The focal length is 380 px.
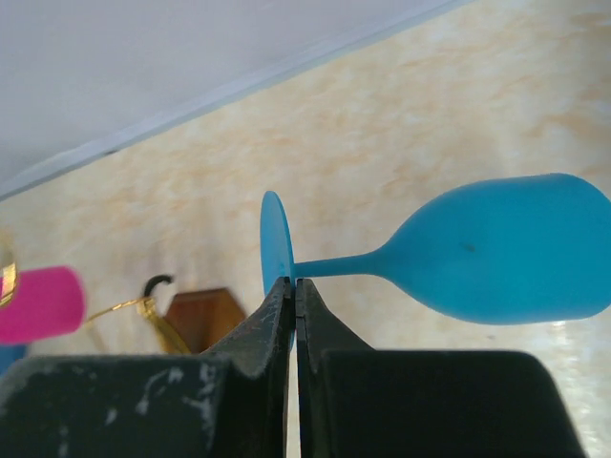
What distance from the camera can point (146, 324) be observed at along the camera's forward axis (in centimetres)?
54.1

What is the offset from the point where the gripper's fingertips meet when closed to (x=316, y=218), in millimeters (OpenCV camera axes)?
(17, -37, 295)

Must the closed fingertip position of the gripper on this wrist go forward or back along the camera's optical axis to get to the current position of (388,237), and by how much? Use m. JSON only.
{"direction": "forward", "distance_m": 0.256}

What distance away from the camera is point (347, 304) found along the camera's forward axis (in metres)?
0.416

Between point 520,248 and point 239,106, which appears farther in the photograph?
point 239,106

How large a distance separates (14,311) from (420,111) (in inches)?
18.62

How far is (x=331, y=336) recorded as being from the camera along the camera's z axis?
87 millimetres

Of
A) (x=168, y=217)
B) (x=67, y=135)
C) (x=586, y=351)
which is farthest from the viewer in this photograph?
(x=67, y=135)

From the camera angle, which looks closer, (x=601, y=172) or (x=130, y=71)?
(x=601, y=172)

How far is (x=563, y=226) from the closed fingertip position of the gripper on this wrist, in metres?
0.123

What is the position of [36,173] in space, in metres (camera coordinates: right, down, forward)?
(-0.506, -0.111, 0.697)

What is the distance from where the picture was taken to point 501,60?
14.76 inches

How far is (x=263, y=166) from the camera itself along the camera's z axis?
1.588 ft

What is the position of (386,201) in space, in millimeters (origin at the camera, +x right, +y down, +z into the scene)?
(88, -33, 410)

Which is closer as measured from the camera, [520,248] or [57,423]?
[57,423]

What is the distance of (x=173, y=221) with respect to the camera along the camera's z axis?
540mm

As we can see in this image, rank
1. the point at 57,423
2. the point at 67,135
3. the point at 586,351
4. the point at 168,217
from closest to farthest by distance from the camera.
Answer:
the point at 57,423, the point at 586,351, the point at 168,217, the point at 67,135

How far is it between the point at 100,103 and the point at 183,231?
0.730 feet

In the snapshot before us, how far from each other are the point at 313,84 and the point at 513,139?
238mm

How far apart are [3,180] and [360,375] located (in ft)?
3.038

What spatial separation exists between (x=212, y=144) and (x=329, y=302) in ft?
0.906

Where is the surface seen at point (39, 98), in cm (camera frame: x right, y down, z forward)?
(-36.3, -18.2, 50.5)

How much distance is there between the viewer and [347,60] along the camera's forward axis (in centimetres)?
44.9

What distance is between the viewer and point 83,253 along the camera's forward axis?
61.9 centimetres

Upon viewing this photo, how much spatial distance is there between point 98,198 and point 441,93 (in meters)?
0.544

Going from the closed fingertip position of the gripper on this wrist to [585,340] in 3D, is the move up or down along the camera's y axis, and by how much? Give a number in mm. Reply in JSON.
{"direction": "down", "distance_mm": 74}

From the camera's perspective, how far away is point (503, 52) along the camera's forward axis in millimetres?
375
